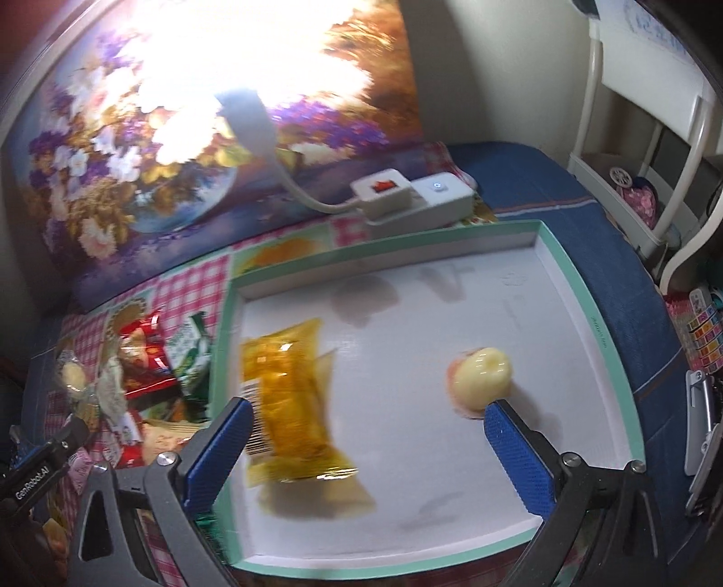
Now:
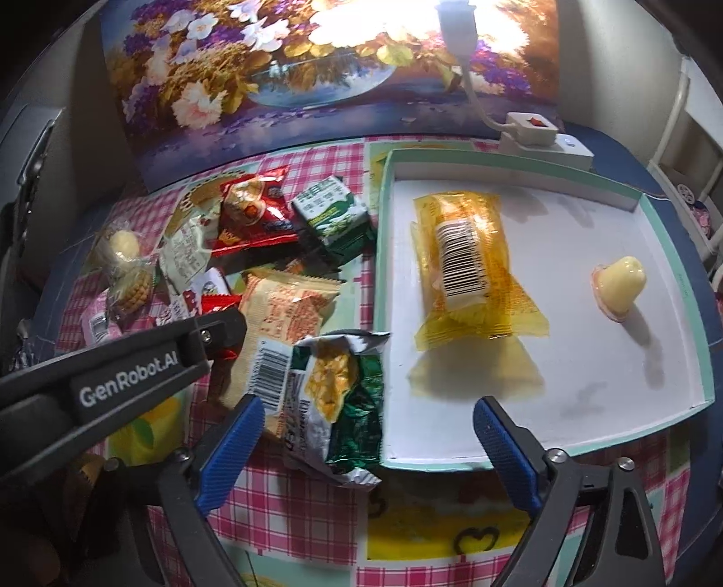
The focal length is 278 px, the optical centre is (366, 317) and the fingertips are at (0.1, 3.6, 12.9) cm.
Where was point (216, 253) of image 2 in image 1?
[129, 396]
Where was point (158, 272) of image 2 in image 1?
[99, 406]
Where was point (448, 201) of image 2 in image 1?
[251, 354]
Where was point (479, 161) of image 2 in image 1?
[319, 263]
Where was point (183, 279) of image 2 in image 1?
[115, 414]
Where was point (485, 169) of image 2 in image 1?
[327, 269]
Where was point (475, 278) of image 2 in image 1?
[264, 441]
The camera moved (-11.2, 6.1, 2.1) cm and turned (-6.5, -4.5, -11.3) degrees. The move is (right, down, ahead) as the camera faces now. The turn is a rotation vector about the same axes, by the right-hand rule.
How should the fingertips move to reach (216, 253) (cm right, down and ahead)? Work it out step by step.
In image 1: (129, 396)
Lens distortion: too large to triangulate
Estimated depth ≈ 19.8 cm
Right of the camera ≈ -12.2 cm
Down from the camera ≈ -5.2 cm
From the fingertips = (right, down, depth) − fingertips = (-12.2, -5.2, 19.8) − (0.1, 3.6, 12.9) = (-12.3, -8.8, 6.9) cm
Would the fingertips close on that exact spot? no
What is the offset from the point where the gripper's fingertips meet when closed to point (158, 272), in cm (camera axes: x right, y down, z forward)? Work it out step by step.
In image 1: (99, 406)
Lens distortion: too large to triangulate
Estimated depth ≈ 20.8 cm
Right of the camera ≈ -19.9 cm
Down from the camera ≈ -4.3 cm
From the fingertips = (right, down, depth) − fingertips = (-19.9, -4.3, 20.8) − (0.1, 3.6, 12.9) = (-20.0, -7.9, 7.9) cm
Would the fingertips close on that exact spot? no
